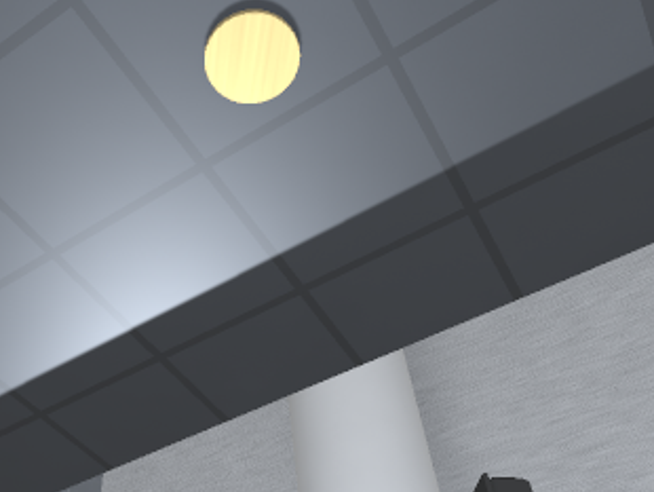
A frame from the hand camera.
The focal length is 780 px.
<question>Please identify which of the surface at (644, 459) and the surface at (169, 87) is nearest the camera.</question>
<answer>The surface at (169, 87).</answer>
<question>What's the camera depth reading for the coin seen at (252, 55)?</question>
<answer>198 mm.</answer>
<question>If you measured straight from the surface at (359, 22) to the coin seen at (252, 55) with a ruler, what would you get?</question>
<answer>27 mm.</answer>
<question>Which one's further back, the surface at (570, 381) or the surface at (359, 22)?</question>
<answer>The surface at (570, 381).</answer>
<question>Guess how far the surface at (477, 123) is from the lens.</question>
<answer>222 mm.</answer>
<question>Let me check the distance from the surface at (477, 123) to the surface at (169, 87).</question>
<answer>82 mm.</answer>
